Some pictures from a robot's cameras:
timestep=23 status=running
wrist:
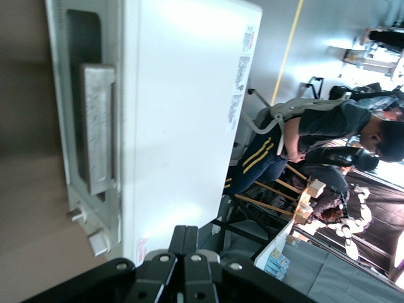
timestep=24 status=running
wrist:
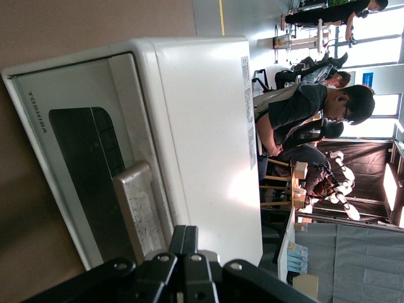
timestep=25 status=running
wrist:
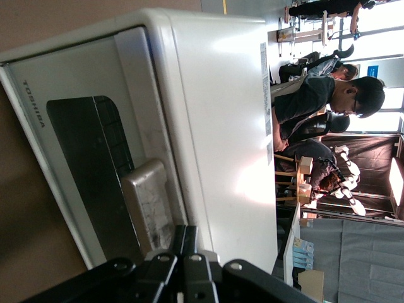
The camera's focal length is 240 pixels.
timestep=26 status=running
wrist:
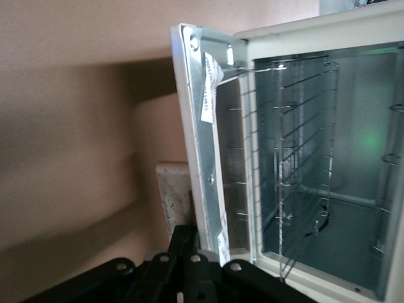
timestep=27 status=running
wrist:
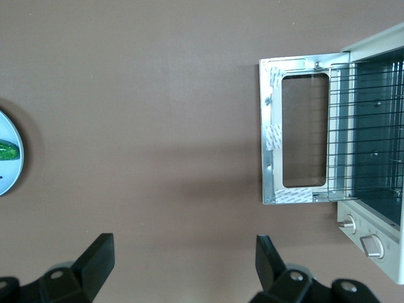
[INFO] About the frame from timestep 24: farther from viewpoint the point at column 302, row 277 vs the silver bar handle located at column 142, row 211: The point at column 302, row 277.
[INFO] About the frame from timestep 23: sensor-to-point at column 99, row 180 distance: 257 millimetres.
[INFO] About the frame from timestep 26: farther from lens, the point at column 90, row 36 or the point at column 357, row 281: The point at column 357, row 281.
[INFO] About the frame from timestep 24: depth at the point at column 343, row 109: 1424 millimetres.
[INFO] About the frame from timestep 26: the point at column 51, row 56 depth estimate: 151 millimetres.
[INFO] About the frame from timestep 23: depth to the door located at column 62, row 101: 342 millimetres.
